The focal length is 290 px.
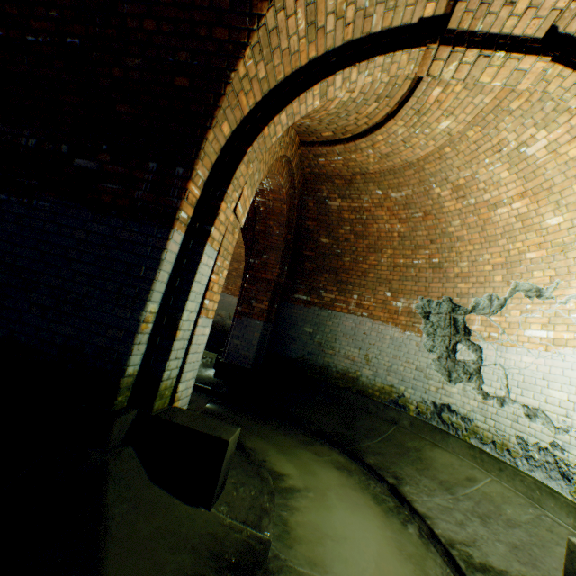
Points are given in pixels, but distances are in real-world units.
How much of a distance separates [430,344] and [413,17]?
4.83 m

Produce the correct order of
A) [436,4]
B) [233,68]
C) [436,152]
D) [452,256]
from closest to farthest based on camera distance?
[233,68], [436,4], [436,152], [452,256]

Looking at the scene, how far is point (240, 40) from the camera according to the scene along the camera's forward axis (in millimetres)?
2291

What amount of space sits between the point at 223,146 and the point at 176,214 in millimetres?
844

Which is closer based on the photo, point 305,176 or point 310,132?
point 310,132

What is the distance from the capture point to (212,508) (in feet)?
7.59

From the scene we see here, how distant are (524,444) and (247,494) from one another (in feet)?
11.9

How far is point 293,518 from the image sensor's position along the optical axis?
8.93ft

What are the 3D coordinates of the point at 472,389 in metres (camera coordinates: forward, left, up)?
(4.66, -2.98, -1.64)

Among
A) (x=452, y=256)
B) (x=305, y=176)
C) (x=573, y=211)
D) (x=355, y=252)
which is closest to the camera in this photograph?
(x=573, y=211)

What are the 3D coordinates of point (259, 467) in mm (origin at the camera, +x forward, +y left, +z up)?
(3229, 318, -2013)

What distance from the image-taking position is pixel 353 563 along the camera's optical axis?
236 cm

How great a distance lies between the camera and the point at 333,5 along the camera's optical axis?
242 cm

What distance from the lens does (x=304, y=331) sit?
7070mm

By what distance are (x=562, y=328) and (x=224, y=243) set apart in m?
4.31

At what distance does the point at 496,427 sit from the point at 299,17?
546cm

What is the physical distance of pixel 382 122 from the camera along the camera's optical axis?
4.07 m

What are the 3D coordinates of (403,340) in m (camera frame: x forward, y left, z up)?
(5.94, -2.38, -1.09)

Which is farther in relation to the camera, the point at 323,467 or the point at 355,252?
the point at 355,252

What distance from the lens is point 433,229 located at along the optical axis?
543 centimetres

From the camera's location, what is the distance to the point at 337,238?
6.79m

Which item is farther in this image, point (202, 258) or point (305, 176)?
point (305, 176)

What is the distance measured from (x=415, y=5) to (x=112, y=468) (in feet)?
14.8
